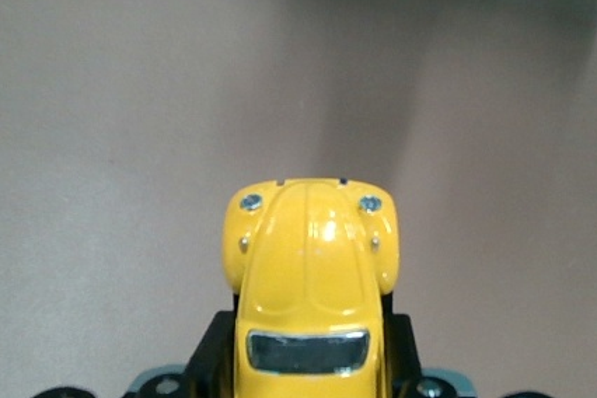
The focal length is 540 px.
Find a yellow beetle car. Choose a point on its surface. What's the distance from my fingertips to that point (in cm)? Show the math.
Where the fingertips would meet: pixel (315, 344), depth ≈ 16.4 cm
Yellow beetle car: pixel (311, 259), depth ≈ 13.8 cm
Forward = object depth − fingertip depth = 13.8 − 16.4 = -2.6 cm
Right of the fingertips ≈ 0.1 cm
Down from the fingertips ≈ -3.1 cm
Total distance = √(forward² + right² + down²) = √((-2.6)² + 0.1² + (-3.1)²) = 4.0 cm
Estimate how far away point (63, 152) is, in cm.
27.8
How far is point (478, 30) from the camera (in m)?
0.32
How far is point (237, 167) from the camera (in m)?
0.30
